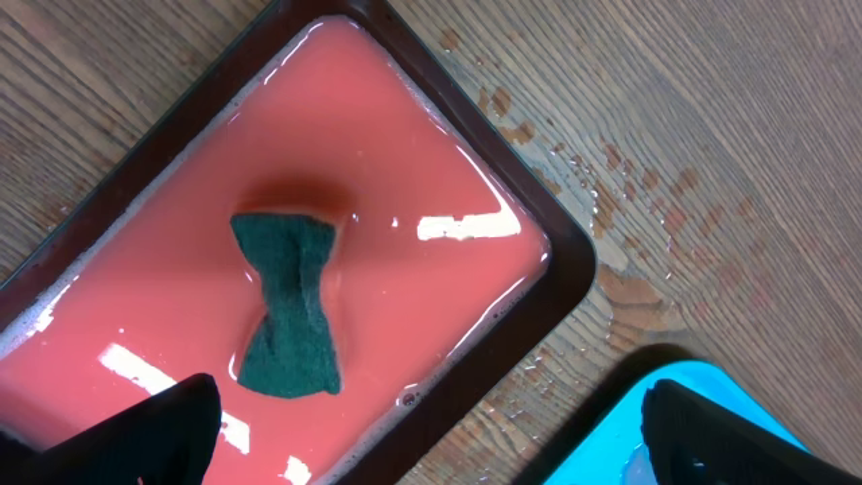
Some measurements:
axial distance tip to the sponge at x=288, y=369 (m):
0.087
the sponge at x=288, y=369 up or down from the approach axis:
down
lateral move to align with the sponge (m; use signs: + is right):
-0.067
